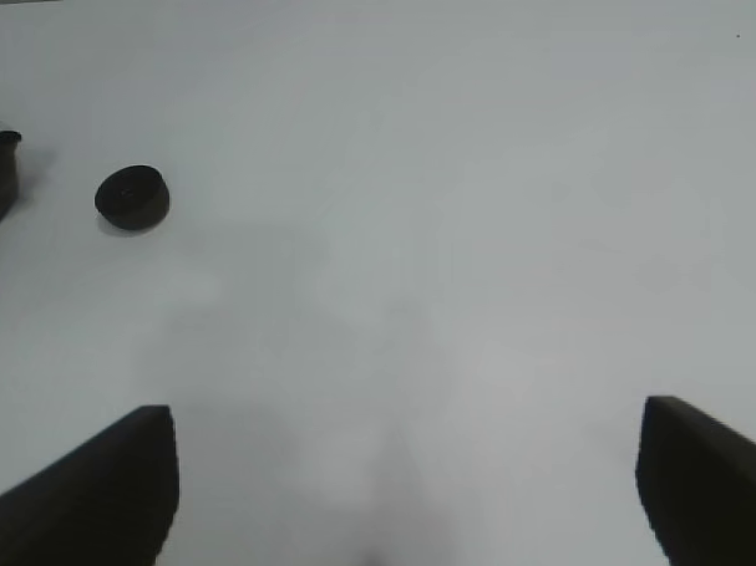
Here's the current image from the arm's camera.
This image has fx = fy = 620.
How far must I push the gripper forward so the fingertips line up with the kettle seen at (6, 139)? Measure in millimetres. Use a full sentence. The remaining forward travel before the fingers are even with the kettle seen at (6, 139) is 327 millimeters.
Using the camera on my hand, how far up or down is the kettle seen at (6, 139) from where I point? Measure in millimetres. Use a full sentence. In the wrist view, the vertical jog that puts the tool tip in line with the kettle seen at (6, 139) is 8 millimeters up.
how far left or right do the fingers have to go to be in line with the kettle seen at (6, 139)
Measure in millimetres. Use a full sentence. For the fingers to line up with the kettle seen at (6, 139), the hand should shift 249 millimeters left.
